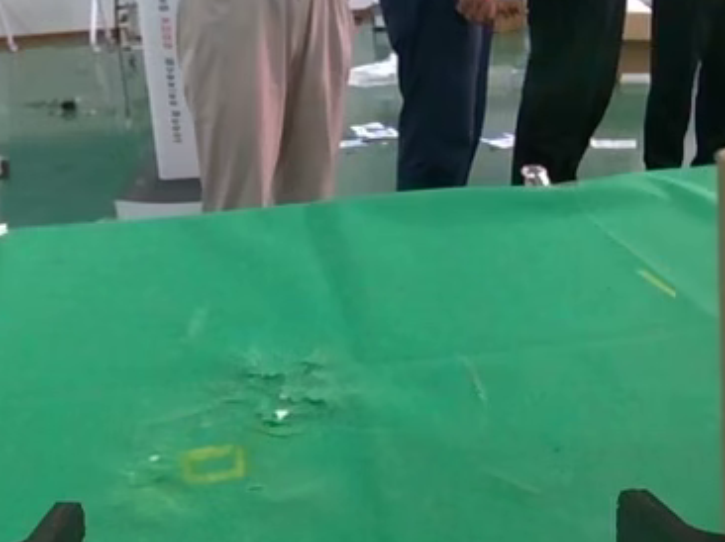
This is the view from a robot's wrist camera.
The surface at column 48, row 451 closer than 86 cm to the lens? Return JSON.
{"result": true}

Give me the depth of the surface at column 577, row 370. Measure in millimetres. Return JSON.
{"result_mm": 540}

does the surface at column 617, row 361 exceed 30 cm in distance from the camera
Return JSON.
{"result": true}

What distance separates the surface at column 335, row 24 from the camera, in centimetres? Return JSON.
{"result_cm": 159.8}

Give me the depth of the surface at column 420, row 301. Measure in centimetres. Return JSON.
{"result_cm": 62.7}

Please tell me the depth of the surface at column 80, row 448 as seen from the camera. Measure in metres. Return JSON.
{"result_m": 0.477}

